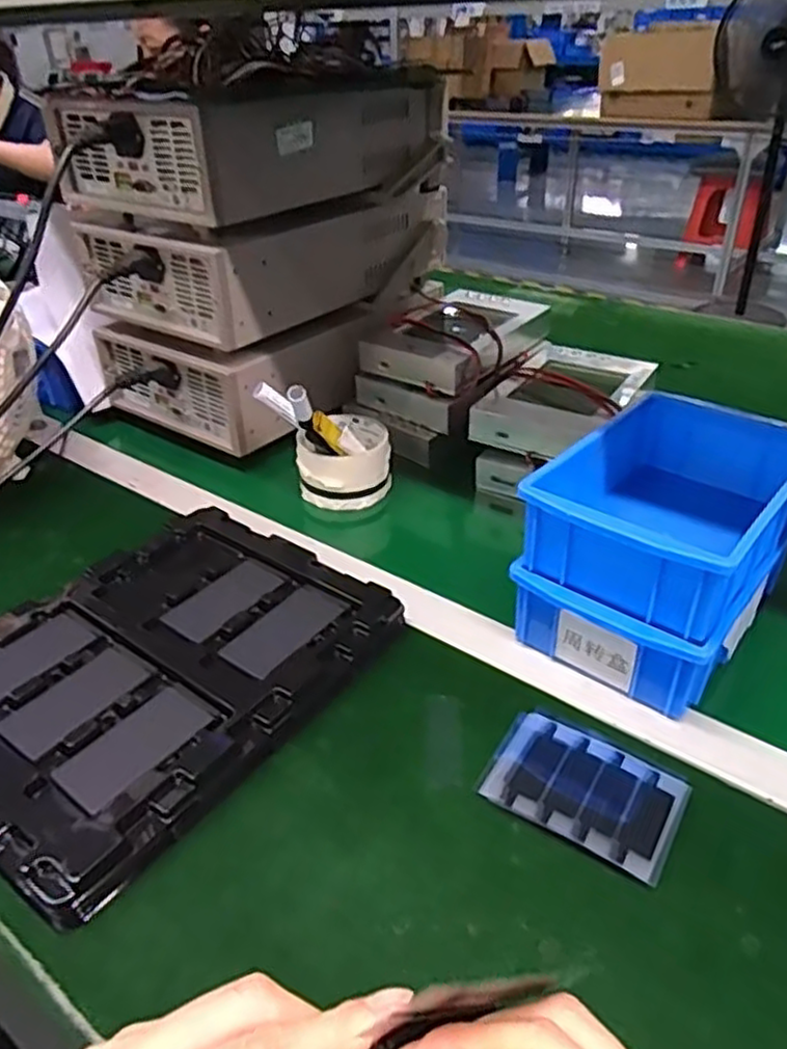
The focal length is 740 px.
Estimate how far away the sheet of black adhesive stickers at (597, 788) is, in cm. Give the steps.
Opposite edges: (497, 747), (674, 839)
Real span: about 11.2 cm
Span in the image = sqrt((674 - 497)^2 + (839 - 747)^2) = 199 px
Depth = focal length * real span / span in the image = 740 * 11.2 / 199 = 41.6 cm
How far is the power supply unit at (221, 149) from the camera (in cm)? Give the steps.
Opposite edges: (55, 149), (445, 126)
Real span: about 37.7 cm
Span in the image = sqrt((445 - 55)^2 + (149 - 126)^2) = 391 px
Depth = focal length * real span / span in the image = 740 * 37.7 / 391 = 71.4 cm
